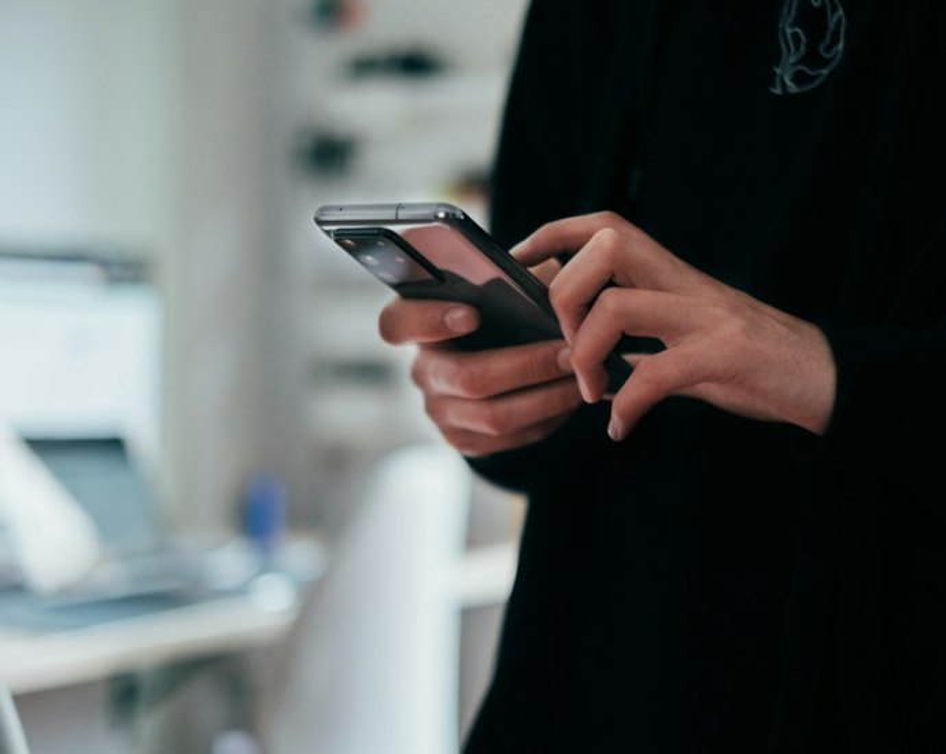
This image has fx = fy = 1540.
The smartphone: how long, in millimeters? -> It measures roughly 145 mm.
